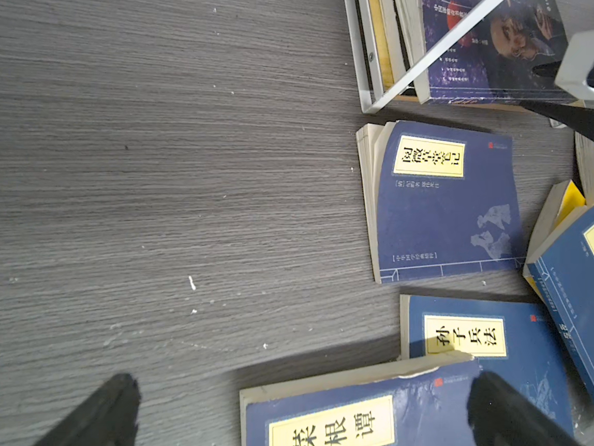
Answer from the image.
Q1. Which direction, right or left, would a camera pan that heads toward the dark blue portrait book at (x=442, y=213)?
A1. Right

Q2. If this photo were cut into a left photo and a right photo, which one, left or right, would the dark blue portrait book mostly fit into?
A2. Right

